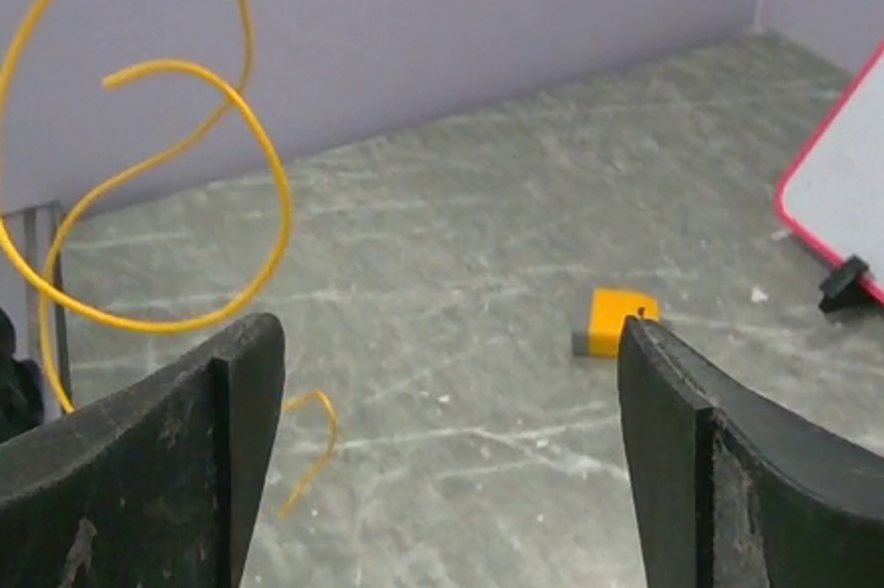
Which direction, left or right, aligns the end effector with the small yellow block located at 599,326? -> Right
